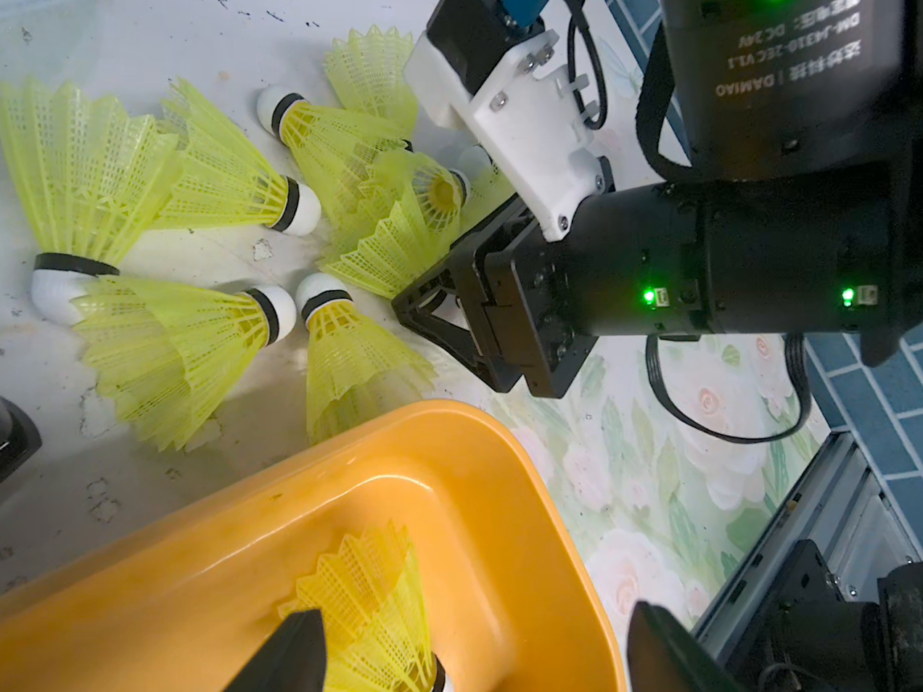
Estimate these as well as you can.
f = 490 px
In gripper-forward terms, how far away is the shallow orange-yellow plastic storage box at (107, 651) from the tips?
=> It's 4.4 centimetres.
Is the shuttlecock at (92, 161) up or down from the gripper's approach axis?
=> To aim directly at the shuttlecock at (92, 161), the end effector must shift, in its own frame, up.
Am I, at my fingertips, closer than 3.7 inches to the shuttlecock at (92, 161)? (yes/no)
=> no
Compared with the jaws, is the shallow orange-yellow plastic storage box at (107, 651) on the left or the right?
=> Going by the photo, left.
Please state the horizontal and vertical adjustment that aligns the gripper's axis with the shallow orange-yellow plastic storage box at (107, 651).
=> Move the gripper 12.9 centimetres to the left and 8.0 centimetres down.
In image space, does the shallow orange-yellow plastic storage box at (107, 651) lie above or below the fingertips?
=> In the frame, the shallow orange-yellow plastic storage box at (107, 651) is below the fingertips.
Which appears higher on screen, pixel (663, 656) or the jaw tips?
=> The jaw tips are higher in the photo.
